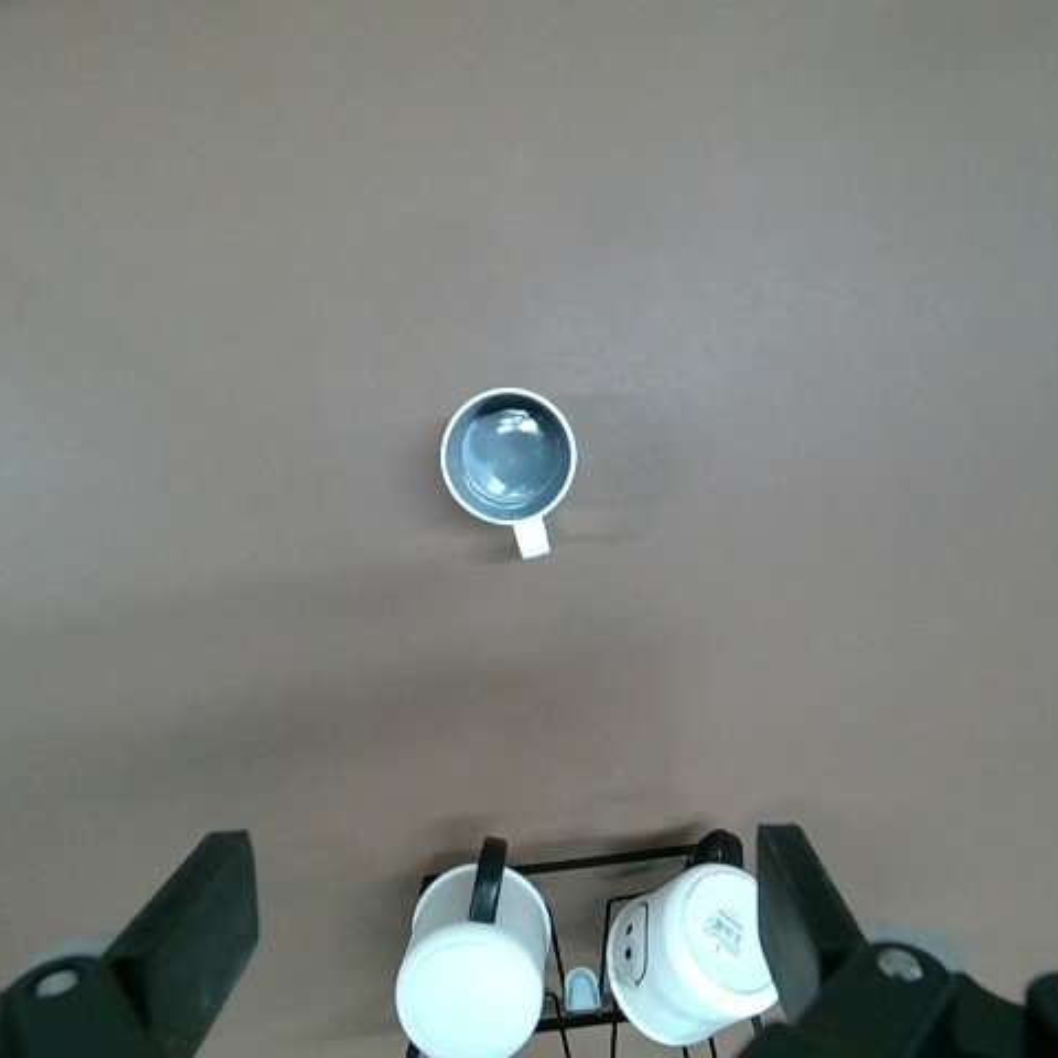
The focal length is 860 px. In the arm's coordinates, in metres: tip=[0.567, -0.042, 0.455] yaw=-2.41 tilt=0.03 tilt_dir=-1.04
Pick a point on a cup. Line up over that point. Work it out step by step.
Cup: pixel (505, 446)
Spot straight below the gripper: (538, 561)
Offset right in the image: about -0.019 m
Offset up in the image: about 0.082 m
Image right, in the arm's axes = (cos(yaw), sin(yaw)) = (cos(-2.41), sin(-2.41)) = (-0.744, -0.668)
Image up, in the arm's axes = (-sin(yaw), cos(yaw)) = (0.668, -0.744)
Move = offset right * image right + offset up * image up = -0.019 * (-0.744, -0.668) + 0.082 * (0.668, -0.744) = (0.069, -0.048) m
Goal = tip + move = (0.567, -0.042) + (0.069, -0.048) = (0.636, -0.090) m
Length of the move = sqrt(0.069^2 + (-0.048)^2) = 0.084 m
Already lined up (within 0.02 m)? 0.084 >= 0.02, so no
